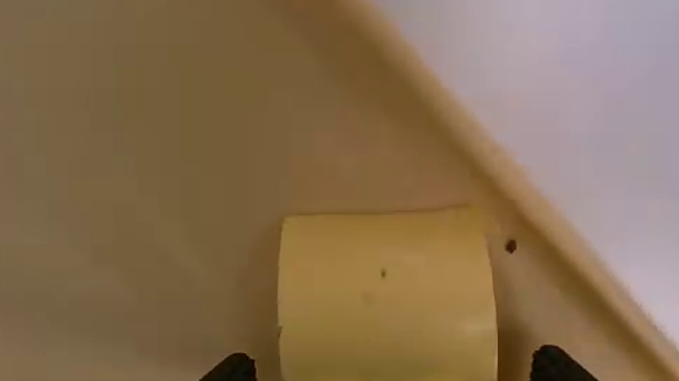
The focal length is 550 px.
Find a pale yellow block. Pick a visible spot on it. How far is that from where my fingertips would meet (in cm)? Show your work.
Where the fingertips would meet: pixel (395, 380), depth ≈ 9.5 cm
Pale yellow block: pixel (388, 304), depth ≈ 7.9 cm
Forward = object depth − fingertip depth = 7.9 − 9.5 = -1.6 cm
Right of the fingertips ≈ -0.1 cm
Down from the fingertips ≈ -1.7 cm
Distance = √(forward² + right² + down²) = √((-1.6)² + (-0.1)² + (-1.7)²) = 2.3 cm
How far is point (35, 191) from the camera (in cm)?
9.1
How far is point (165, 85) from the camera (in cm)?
8.5
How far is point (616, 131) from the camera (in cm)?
9.4
